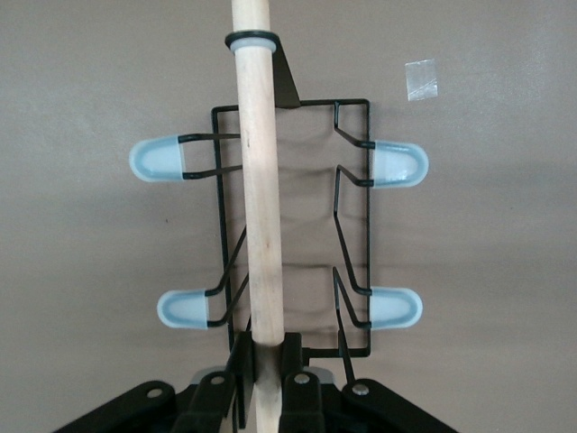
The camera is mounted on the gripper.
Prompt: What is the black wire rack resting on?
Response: The black wire rack is resting on a plain grey-beige surface.

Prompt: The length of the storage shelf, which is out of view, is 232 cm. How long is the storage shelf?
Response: 232 cm

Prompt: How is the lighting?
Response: The lighting is dim and fairly even, with soft shadows.

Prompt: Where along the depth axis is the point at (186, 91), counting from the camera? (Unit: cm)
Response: ~29.9 cm

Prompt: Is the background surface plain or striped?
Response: Plain

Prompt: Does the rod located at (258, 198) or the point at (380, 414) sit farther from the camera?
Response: the rod located at (258, 198)

